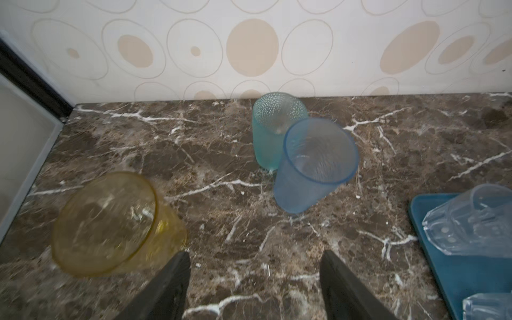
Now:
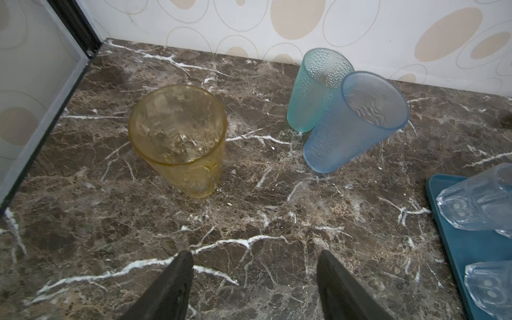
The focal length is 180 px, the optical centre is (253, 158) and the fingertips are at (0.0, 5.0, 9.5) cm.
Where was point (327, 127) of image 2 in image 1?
[281, 176]
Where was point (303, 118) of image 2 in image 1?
[269, 159]
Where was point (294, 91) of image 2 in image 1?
[253, 135]
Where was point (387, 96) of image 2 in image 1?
[336, 143]
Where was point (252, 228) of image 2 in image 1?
[222, 290]
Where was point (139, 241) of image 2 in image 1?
out of view
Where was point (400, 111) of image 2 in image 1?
[351, 158]
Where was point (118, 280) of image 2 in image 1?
out of view
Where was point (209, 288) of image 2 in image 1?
out of view
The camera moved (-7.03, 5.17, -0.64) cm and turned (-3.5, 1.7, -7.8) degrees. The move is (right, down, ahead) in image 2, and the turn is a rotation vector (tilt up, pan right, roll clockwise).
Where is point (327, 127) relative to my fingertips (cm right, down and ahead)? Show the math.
Same point in image 1: (281, 176)
Lens distortion: small
Corrected for the turn = (281, 176) rotated by (3.5, -1.7, 7.8) degrees = (274, 168)
Shift in x = 274 - 327 = -53 px
Pixels from centre = 274 - 253 = 21 px
Depth = (focal length · move right - pixels from centre · move ahead) / shift = (180 · (-7.03) - 21 · (-0.64)) / (-53) = (-1265.4 - (-13.44)) / (-53) = -1251.96 / (-53) = 23.6 cm
Right of the camera ≈ 9.6 cm
Down from the camera ≈ -3.9 cm
Offset = (right, down, depth) - fingertips = (9.6, -3.9, 23.6) - (0.0, 5.0, 9.5) = (9.6, -8.9, 14.1) cm
Is that point where the fingertips would close? no
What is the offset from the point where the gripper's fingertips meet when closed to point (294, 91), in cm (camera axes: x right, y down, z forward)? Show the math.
Same point in image 1: (253, 135)
Lens distortion: small
Corrected for the turn = (253, 135) rotated by (3.5, -1.7, 7.8) degrees = (252, 124)
Shift in x = 252 - 294 = -42 px
Pixels from centre = 252 - 253 = -1 px
Depth = (focal length · move right - pixels from centre · move ahead) / shift = (180 · (-7.03) - (-1) · (-0.64)) / (-42) = (-1265.4 - 0.64) / (-42) = -1266.04 / (-42) = 30.1 cm
Right of the camera ≈ 6.7 cm
Down from the camera ≈ -10.7 cm
Offset = (right, down, depth) - fingertips = (6.7, -10.7, 30.1) - (0.0, 5.0, 9.5) = (6.7, -15.7, 20.6) cm
Is that point where the fingertips would close? no
